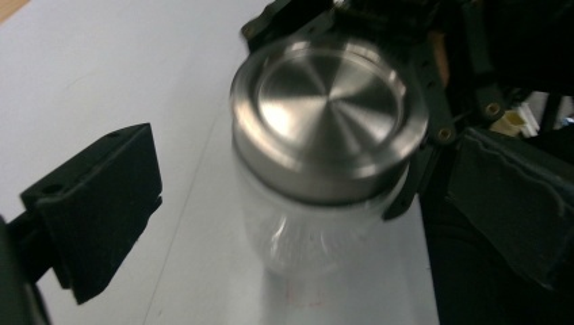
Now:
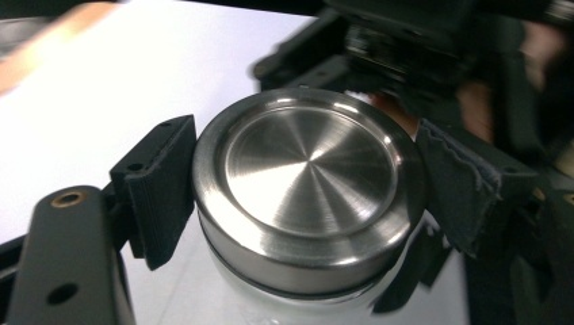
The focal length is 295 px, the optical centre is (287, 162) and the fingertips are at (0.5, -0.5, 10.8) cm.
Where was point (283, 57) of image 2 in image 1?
[271, 16]
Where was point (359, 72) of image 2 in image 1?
[343, 25]
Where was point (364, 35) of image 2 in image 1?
out of view
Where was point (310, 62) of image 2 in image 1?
[296, 22]
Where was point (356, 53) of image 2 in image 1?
[344, 6]
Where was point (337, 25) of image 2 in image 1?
out of view
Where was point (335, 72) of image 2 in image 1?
[323, 26]
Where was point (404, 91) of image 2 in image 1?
[384, 38]
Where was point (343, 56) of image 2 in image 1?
[328, 12]
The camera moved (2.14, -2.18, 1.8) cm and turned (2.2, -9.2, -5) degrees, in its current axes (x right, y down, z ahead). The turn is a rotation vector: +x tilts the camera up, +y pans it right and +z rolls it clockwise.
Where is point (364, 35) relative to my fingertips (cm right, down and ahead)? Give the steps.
Match in image 1: out of view, so can't triangulate
Estimated depth ≈ 11.7 cm
Right of the camera = (x − centre x) × depth ÷ focal length = (364 − 287) × 11.7 ÷ 295 = 3.1 cm
Down from the camera = (y − centre y) × depth ÷ focal length = (35 − 162) × 11.7 ÷ 295 = -5.0 cm
Offset = (right, down, depth) − fingertips = (3.1, -5.0, 11.7) − (0.5, -0.5, 10.8) = (2.6, -4.5, 0.9) cm
Would closing now pinch that exact spot? no
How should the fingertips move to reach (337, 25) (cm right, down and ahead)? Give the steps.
Match in image 1: out of view, so can't triangulate
Estimated depth ≈ 12.7 cm
Right of the camera = (x − centre x) × depth ÷ focal length = (337 − 287) × 12.7 ÷ 295 = 2.2 cm
Down from the camera = (y − centre y) × depth ÷ focal length = (25 − 162) × 12.7 ÷ 295 = -5.9 cm
Offset = (right, down, depth) − fingertips = (2.2, -5.9, 12.7) − (0.5, -0.5, 10.8) = (1.7, -5.4, 1.9) cm
Would closing now pinch that exact spot? no
